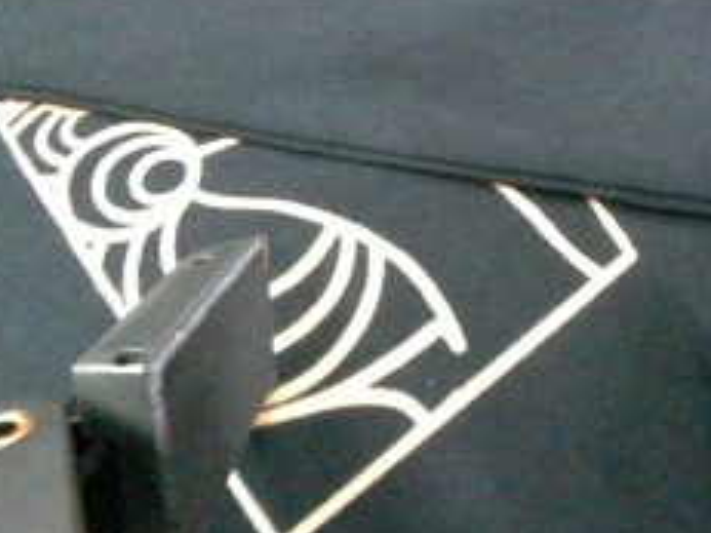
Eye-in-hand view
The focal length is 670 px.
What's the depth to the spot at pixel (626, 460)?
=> 10.3 centimeters
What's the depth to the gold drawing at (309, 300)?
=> 12.3 centimeters
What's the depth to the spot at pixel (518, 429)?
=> 10.7 centimeters
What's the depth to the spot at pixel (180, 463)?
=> 6.9 centimeters
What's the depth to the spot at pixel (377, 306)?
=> 12.1 centimeters
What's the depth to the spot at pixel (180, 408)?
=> 6.8 centimeters
